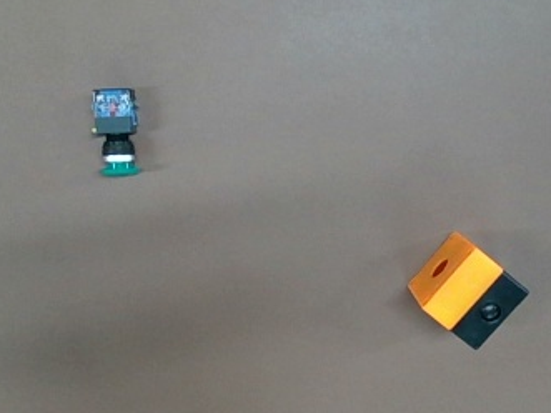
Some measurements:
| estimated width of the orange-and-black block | 9.1 cm. |
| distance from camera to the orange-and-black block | 56.0 cm. |
